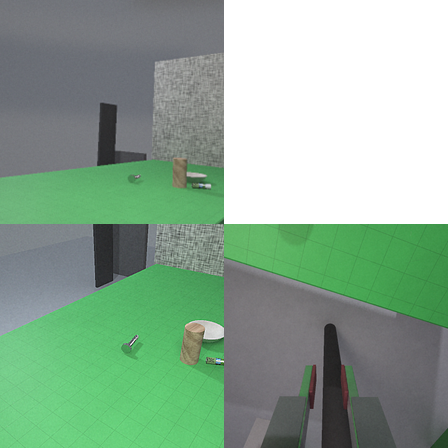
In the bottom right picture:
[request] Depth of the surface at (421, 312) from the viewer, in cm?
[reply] I'd say 26.4 cm.
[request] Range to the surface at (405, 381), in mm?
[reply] 1515 mm or so.
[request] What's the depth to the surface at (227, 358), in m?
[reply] Around 1.324 m.
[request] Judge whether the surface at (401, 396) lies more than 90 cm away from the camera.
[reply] yep
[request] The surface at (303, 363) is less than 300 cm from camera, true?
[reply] yep
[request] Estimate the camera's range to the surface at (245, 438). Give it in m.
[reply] It's 1.731 m away.
